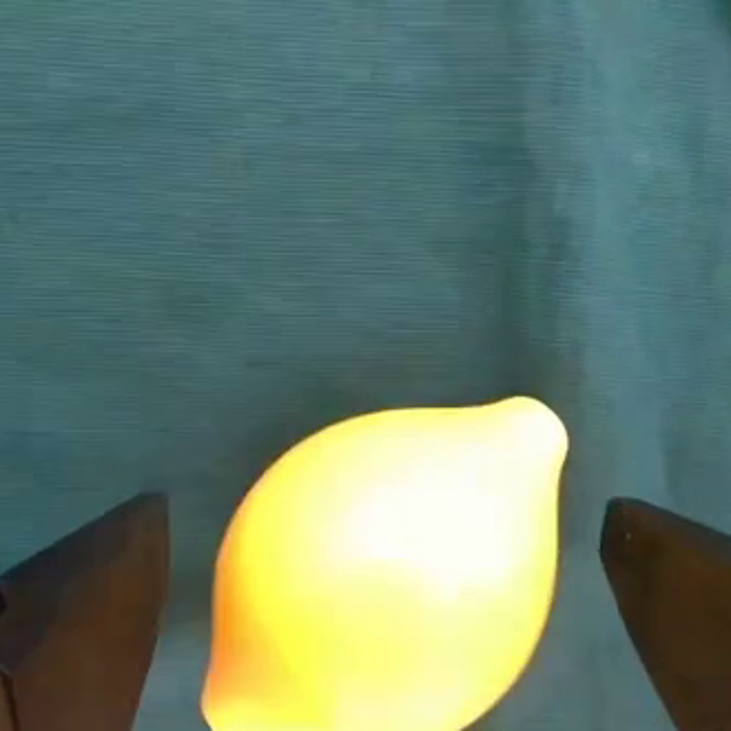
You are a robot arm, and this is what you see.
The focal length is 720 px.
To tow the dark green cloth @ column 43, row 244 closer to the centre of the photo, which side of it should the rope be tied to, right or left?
Right.
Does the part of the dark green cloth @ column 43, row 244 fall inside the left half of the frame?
Yes.
